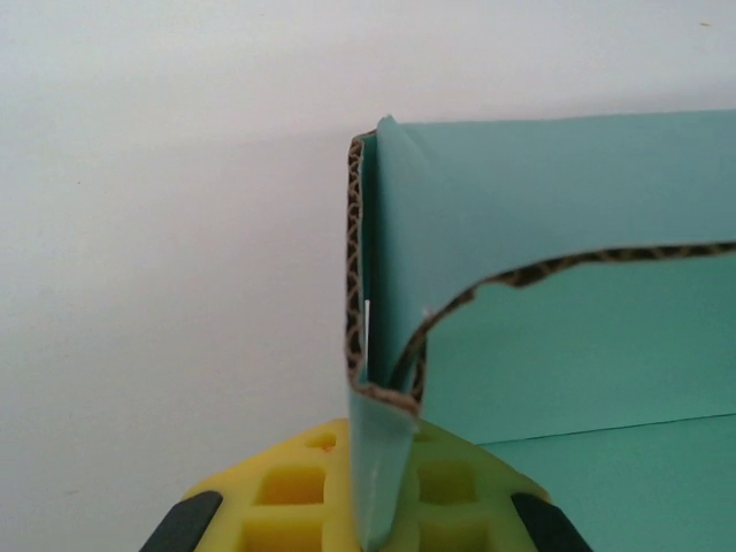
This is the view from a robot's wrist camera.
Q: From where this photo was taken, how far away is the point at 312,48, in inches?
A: 8.7
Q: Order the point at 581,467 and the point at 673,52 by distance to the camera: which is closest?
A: point at 581,467
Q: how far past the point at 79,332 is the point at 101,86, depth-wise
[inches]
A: 1.5
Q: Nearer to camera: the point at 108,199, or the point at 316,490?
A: point at 316,490
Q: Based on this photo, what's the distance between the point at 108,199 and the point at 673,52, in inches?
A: 11.6
